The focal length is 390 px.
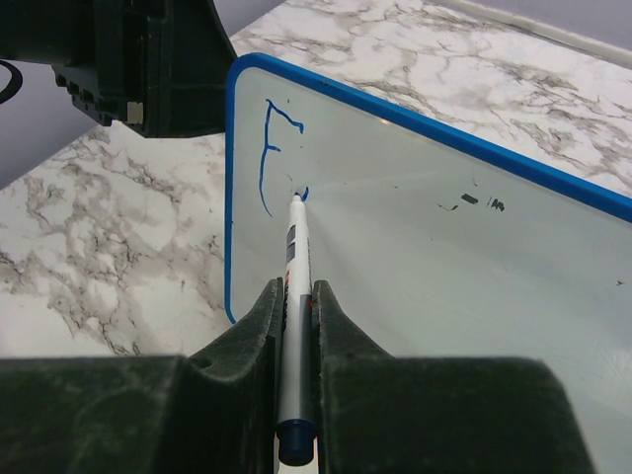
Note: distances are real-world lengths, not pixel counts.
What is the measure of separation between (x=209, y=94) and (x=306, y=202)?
2.92 inches

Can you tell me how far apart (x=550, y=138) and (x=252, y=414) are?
457mm

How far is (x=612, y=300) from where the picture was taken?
0.447ft

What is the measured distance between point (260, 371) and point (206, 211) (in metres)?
0.339

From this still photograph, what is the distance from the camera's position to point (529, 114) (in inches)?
17.23

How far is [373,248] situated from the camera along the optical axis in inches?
7.81

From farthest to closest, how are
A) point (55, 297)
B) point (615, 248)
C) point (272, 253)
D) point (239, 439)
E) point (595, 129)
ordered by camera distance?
point (595, 129) → point (55, 297) → point (272, 253) → point (615, 248) → point (239, 439)

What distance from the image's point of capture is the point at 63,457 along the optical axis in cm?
3.0

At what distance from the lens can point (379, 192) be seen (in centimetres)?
17.9

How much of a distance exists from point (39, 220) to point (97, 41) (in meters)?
0.340

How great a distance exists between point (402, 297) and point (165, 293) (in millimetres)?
238

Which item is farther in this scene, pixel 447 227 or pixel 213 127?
pixel 213 127

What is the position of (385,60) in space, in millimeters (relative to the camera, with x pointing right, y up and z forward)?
(88, 236, 507)

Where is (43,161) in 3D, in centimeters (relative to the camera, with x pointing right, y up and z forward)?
(-32.8, 9.4, 45.6)

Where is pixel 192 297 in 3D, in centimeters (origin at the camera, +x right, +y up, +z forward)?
(-11.4, -5.2, 34.8)

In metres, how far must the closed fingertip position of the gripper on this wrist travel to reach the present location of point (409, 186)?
0.065

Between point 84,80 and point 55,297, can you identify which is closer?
point 84,80

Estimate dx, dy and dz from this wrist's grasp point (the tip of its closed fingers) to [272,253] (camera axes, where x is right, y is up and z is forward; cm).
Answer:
(-2.4, 1.1, 9.5)

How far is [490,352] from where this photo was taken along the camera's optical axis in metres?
0.183

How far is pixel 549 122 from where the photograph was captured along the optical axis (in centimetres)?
42.8

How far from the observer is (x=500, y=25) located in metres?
0.534

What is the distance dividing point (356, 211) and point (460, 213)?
5.1 centimetres

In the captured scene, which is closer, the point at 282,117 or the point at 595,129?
the point at 282,117

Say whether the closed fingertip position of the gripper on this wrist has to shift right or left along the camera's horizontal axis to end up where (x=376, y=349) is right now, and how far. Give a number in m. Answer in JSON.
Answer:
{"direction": "right", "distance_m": 0.019}

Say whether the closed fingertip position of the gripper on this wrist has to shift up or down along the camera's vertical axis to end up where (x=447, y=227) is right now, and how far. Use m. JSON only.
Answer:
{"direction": "up", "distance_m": 0.025}

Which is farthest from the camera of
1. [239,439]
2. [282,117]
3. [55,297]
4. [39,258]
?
[39,258]

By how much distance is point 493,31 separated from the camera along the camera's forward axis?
0.525m
